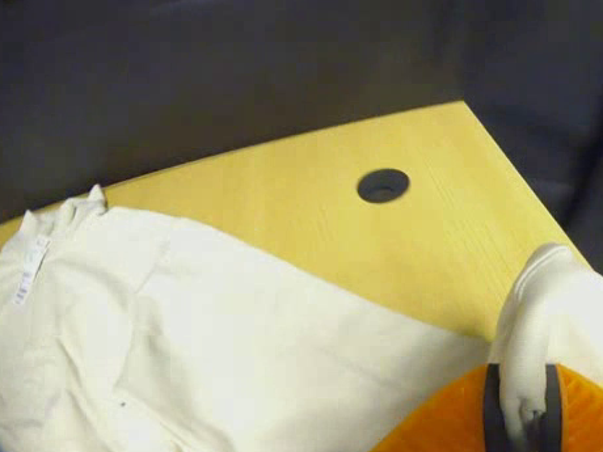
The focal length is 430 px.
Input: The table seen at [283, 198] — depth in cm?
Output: 44.0 cm
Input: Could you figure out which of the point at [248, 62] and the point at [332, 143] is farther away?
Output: the point at [332, 143]
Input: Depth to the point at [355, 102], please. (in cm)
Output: 48.9 cm
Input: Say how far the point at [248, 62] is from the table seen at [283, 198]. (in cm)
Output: 16.6 cm
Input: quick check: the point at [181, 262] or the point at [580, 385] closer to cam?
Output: the point at [580, 385]
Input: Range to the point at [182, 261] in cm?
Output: 41.3 cm
